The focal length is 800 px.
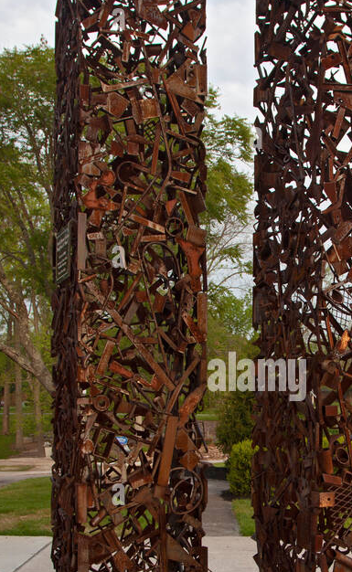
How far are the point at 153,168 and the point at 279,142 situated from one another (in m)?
1.08

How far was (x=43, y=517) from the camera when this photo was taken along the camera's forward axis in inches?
607

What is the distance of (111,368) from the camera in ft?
15.3

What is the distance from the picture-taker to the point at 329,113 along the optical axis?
3655 mm

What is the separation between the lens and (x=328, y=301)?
3.51 meters

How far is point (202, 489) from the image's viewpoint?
4.77 m

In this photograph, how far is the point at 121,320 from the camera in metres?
4.72

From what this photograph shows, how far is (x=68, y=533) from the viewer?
4641mm

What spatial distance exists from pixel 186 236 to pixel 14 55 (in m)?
18.9

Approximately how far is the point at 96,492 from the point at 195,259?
59.9 inches

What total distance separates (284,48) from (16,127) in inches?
752

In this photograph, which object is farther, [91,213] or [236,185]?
[236,185]

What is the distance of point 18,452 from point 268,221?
1715 inches

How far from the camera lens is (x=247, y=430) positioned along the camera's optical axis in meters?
17.8

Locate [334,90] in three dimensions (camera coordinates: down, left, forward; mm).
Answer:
(-848, -702, 3645)

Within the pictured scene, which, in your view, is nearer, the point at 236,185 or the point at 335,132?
the point at 335,132

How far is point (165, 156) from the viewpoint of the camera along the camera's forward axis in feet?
16.5

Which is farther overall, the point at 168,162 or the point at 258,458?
the point at 168,162

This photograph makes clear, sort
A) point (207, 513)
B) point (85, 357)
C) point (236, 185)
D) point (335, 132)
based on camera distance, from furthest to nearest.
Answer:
point (236, 185) > point (207, 513) > point (85, 357) > point (335, 132)

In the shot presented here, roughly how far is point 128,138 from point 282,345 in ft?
5.72

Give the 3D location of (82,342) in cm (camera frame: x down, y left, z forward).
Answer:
(33, 53, 465)

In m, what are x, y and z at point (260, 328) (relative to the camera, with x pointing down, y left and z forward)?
(0.23, -0.45, 4.26)

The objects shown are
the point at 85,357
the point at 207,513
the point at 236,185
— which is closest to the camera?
the point at 85,357
